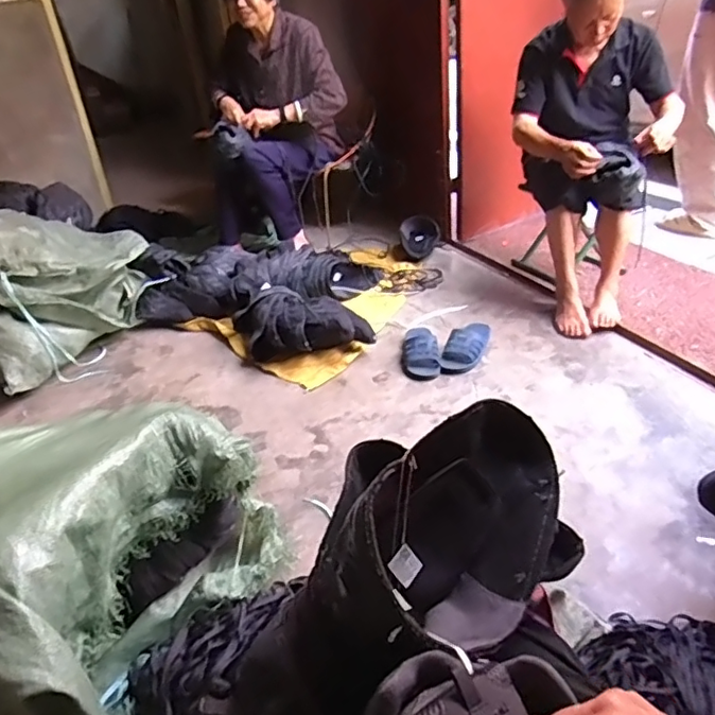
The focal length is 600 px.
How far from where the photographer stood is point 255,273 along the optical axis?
199.5cm

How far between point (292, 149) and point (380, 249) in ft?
1.70

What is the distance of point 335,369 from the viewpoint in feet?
5.55

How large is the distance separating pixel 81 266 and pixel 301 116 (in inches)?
37.93

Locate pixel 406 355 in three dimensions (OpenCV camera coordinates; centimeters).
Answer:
(13.8, -0.4, 167.1)

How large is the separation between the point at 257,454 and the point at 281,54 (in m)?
1.59

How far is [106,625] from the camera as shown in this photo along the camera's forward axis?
2.909ft

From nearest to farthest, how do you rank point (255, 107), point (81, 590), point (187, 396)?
point (81, 590), point (187, 396), point (255, 107)

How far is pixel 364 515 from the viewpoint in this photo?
44.3 centimetres

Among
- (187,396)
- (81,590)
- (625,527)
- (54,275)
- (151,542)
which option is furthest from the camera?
(54,275)

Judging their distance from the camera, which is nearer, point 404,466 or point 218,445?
point 404,466

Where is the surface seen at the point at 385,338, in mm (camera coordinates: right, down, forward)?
(87, -57, 1836)

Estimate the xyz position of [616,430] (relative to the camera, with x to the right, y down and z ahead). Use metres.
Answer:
(0.594, 0.166, 1.364)

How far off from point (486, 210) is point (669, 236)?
2.474 feet

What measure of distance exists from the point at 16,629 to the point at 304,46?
208.7cm

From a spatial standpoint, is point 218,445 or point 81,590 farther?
point 218,445

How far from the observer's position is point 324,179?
2.50 metres

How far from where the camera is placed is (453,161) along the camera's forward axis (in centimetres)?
232.7

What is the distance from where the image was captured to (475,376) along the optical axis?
1591 millimetres

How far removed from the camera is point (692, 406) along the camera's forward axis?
4.597 ft

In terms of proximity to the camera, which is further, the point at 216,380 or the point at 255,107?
the point at 255,107

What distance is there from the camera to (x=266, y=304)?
180.2 cm

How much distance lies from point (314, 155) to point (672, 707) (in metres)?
2.12
